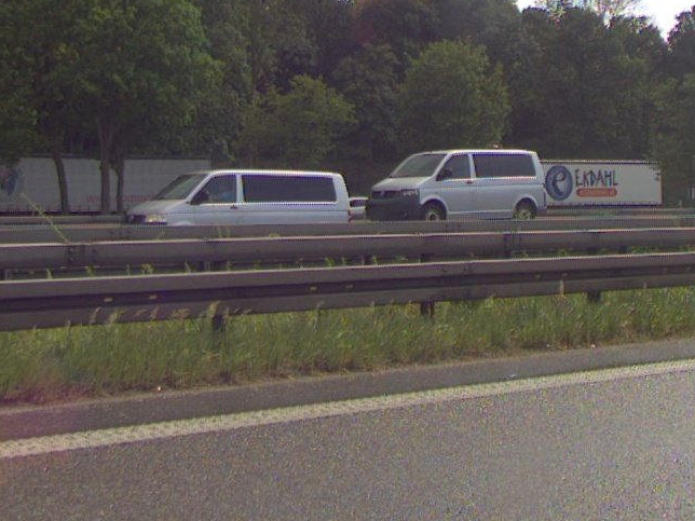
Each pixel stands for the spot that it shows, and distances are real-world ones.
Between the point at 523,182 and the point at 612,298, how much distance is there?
17.9 metres

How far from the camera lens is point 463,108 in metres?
48.2

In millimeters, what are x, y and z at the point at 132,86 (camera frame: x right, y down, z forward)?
(-8579, -6615, 41268)

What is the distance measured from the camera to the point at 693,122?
192ft

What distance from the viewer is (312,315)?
8276 millimetres

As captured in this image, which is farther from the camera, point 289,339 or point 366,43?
point 366,43

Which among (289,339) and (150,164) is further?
(150,164)

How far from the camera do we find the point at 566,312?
9.21 m

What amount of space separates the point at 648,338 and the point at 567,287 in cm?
149

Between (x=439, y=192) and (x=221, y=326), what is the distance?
18784mm

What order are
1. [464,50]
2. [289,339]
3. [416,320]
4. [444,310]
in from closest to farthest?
[289,339]
[416,320]
[444,310]
[464,50]

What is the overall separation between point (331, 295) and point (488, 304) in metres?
1.97

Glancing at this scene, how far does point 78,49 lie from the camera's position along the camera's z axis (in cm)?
3749

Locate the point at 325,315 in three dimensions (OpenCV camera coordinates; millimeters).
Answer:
(-181, 392, 8134)

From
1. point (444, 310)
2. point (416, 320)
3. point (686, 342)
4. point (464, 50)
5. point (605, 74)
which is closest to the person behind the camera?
point (416, 320)

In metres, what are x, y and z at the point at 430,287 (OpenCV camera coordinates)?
(0.66, 0.20, 8.81)

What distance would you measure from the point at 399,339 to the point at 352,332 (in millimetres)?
414

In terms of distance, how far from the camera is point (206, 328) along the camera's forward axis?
7452 millimetres

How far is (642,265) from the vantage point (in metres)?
10.2

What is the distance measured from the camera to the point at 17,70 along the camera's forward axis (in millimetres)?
38520

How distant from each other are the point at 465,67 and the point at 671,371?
1634 inches

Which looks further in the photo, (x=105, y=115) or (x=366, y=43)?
(x=366, y=43)

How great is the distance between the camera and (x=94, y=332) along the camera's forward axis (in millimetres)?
7032
